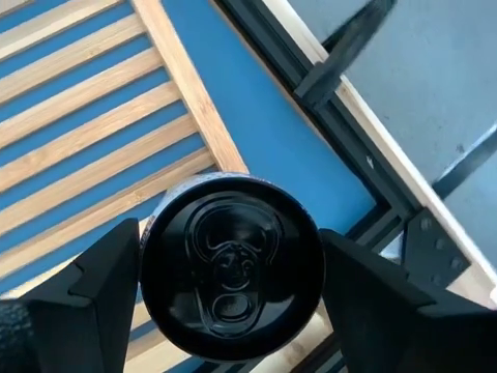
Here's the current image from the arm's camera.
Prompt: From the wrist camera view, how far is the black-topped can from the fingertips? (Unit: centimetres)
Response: roughly 1.4 centimetres

